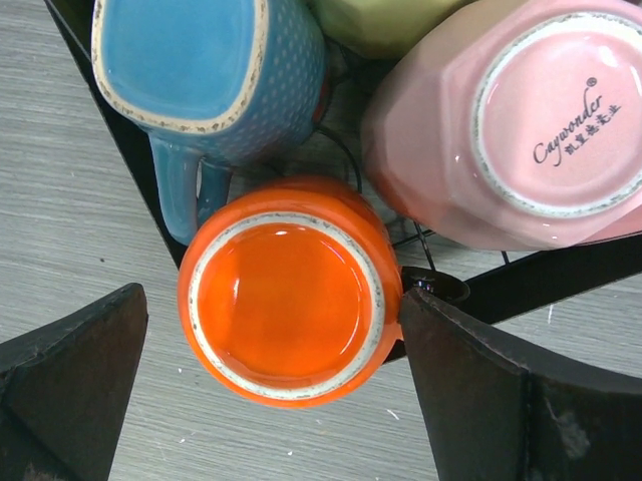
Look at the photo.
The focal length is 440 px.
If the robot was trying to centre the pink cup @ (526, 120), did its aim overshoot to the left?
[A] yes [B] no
A
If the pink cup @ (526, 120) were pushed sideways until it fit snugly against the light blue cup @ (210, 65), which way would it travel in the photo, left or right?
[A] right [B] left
B
